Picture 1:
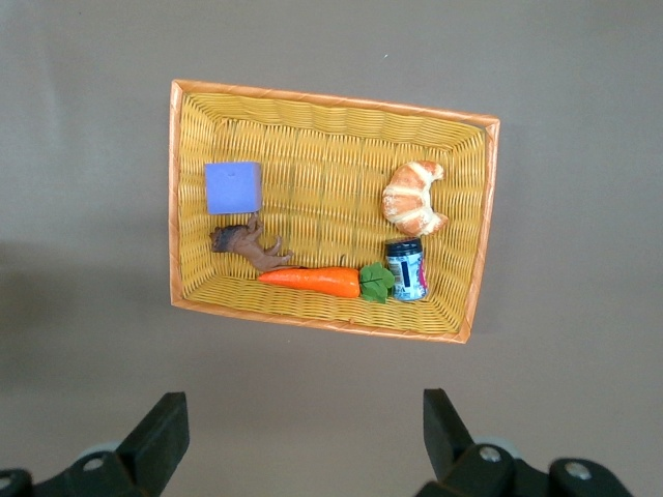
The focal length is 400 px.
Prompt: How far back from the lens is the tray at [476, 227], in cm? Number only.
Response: 50.5

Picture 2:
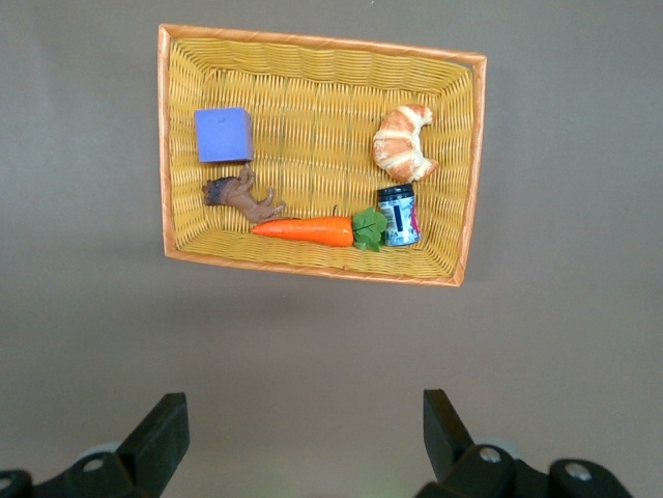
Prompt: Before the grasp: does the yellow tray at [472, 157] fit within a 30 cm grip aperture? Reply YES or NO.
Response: NO

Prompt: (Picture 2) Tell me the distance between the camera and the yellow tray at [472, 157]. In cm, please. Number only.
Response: 50.0

